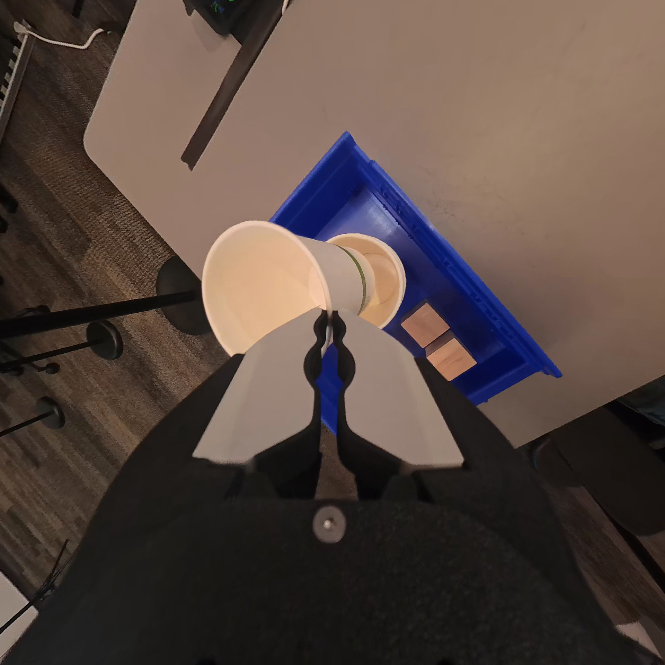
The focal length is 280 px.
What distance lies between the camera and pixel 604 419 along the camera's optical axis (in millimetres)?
372

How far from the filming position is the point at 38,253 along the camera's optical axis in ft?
5.188

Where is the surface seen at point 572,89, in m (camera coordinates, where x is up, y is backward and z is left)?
(0.232, -0.266, -0.228)

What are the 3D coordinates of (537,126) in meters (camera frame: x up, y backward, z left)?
(0.207, -0.279, -0.205)

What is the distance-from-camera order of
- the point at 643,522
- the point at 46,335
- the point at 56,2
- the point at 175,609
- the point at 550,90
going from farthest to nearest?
the point at 46,335
the point at 56,2
the point at 643,522
the point at 550,90
the point at 175,609

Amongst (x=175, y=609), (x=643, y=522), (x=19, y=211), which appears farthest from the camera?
(x=19, y=211)

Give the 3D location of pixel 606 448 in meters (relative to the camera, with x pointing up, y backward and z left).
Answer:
(-0.157, -0.378, -0.372)

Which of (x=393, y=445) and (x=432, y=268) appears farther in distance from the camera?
(x=432, y=268)

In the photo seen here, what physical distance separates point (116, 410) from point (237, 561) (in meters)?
2.230

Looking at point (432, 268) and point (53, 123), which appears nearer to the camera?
point (432, 268)

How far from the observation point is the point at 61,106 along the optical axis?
1.297 m

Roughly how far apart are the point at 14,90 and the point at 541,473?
290.0 centimetres

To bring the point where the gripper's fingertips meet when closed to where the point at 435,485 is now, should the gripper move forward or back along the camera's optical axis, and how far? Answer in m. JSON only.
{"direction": "back", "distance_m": 0.084}

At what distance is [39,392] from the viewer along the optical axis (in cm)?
193.7

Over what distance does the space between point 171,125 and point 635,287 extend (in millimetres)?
596

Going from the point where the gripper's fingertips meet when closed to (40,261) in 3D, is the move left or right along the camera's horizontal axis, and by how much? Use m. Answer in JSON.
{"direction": "left", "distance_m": 1.669}

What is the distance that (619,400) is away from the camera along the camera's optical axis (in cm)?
51.2

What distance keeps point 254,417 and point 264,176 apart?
0.380 metres

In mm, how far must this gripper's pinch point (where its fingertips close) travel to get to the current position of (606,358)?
353

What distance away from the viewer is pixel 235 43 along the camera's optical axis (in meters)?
0.338

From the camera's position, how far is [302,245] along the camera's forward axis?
126mm

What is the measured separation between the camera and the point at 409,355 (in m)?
0.096

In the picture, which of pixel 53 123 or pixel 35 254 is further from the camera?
pixel 35 254

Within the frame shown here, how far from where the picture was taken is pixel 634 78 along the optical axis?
0.828ft

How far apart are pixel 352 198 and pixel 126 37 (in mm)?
380

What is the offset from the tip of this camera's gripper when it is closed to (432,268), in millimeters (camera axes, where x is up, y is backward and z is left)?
(68, -193, -121)

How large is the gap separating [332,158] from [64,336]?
2.199m
